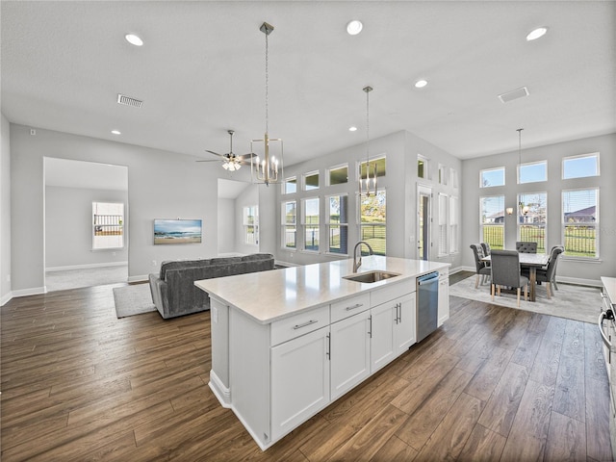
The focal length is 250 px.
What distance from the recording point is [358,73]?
3.32m

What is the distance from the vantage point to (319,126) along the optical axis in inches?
206

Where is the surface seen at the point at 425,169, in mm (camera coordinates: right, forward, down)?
(2996, 6301, -1553)

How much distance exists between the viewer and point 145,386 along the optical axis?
222 centimetres

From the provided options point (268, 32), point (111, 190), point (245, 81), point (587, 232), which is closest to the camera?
point (268, 32)

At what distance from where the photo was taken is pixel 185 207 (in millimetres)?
7277

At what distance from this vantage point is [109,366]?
2529 millimetres

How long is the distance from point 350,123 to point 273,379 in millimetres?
4860

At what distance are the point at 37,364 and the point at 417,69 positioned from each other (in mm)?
5513

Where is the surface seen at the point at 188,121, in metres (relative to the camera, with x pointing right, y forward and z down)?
(-2.38, 4.93, -2.17)

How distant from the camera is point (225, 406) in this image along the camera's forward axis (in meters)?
1.96

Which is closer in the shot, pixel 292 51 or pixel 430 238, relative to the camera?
pixel 292 51

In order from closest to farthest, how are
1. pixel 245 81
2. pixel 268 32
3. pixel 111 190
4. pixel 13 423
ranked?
pixel 13 423 < pixel 268 32 < pixel 245 81 < pixel 111 190

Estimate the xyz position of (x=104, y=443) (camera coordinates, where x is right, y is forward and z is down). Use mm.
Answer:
(-1338, 1630, 1395)

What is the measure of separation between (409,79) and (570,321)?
13.7 ft

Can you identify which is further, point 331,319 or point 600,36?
point 600,36

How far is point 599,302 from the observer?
14.5 ft

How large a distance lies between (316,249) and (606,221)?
6900mm

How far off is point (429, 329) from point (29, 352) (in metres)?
4.63

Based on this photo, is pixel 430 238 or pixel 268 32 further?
pixel 430 238

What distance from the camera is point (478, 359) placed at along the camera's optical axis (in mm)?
2658

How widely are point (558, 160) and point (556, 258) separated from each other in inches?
130

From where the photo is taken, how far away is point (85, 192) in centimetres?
808
